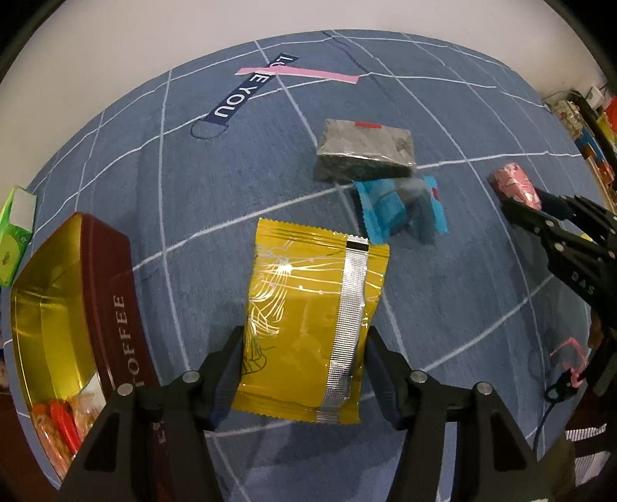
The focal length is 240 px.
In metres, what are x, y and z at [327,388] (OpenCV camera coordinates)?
(0.010, 0.054, 0.096)

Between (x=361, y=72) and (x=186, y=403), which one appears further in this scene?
(x=361, y=72)

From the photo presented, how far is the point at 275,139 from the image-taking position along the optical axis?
0.16 meters

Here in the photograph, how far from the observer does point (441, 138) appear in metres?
0.16

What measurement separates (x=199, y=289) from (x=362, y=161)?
4.86 inches

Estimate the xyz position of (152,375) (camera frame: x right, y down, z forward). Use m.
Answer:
(-0.098, 0.070, 0.118)

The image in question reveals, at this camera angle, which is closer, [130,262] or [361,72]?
[130,262]

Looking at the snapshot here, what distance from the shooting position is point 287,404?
9.4 cm

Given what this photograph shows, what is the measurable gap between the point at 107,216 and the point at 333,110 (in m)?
0.22

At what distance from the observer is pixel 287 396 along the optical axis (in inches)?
3.73

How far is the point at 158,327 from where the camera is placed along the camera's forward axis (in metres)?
0.13

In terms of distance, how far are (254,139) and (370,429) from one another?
0.21 metres

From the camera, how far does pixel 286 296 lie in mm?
106

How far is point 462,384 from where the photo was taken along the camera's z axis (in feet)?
0.37

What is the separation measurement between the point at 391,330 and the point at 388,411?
0.204 feet

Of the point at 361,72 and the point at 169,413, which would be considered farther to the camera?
the point at 361,72

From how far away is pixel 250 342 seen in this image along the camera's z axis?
0.324 ft
